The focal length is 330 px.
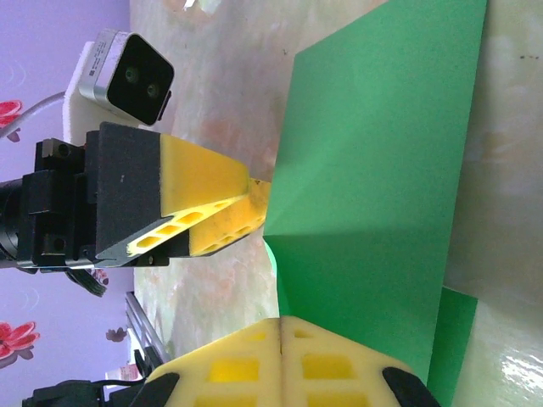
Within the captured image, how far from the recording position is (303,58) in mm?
169

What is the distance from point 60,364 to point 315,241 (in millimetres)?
727

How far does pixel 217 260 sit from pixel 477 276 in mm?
207

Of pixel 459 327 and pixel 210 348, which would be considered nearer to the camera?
pixel 210 348

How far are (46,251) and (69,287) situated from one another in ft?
1.917

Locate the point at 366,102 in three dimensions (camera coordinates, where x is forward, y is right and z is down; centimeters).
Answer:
(12.4, 3.5, -3.9)

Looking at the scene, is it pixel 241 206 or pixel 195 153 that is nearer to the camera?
pixel 195 153

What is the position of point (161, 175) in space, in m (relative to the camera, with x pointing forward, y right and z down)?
(0.132, -0.045, -0.012)

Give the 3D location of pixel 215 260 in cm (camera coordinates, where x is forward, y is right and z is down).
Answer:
(28.1, -5.0, 4.8)

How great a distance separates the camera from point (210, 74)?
0.275 meters

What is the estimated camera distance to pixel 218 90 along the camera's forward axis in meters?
0.263

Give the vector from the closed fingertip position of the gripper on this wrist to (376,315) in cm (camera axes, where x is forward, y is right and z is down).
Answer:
(2.0, 3.3, 0.2)

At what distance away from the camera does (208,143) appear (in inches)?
11.20

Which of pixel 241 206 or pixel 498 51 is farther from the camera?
pixel 241 206

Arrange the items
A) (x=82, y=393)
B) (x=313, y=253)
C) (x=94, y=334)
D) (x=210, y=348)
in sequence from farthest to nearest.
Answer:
(x=94, y=334), (x=82, y=393), (x=313, y=253), (x=210, y=348)

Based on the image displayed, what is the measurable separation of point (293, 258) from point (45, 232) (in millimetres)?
113

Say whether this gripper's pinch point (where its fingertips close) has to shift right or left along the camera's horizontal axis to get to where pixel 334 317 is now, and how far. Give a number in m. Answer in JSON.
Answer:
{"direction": "right", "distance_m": 0.021}

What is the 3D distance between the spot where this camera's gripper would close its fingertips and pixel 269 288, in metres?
0.116

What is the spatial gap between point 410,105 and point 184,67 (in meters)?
0.277

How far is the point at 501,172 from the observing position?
0.314 ft

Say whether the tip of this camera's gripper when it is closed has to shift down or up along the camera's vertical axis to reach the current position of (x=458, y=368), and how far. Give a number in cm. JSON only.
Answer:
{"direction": "down", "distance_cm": 1.8}

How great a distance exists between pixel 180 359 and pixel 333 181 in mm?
88

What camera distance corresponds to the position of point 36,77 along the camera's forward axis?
57.6cm

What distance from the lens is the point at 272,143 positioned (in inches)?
7.84

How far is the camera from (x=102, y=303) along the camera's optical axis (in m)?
0.668

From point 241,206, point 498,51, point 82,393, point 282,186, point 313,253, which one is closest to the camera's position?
point 498,51

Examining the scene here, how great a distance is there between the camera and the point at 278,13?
189mm
